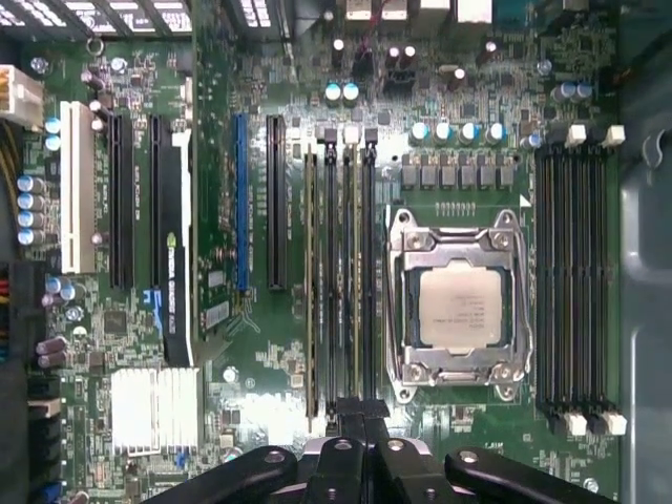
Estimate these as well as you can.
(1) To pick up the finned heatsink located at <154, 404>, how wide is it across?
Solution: Close to 0.044 m.
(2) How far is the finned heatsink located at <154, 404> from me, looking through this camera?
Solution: It's about 0.211 m away.
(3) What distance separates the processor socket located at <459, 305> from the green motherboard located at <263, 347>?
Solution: approx 0.106 m
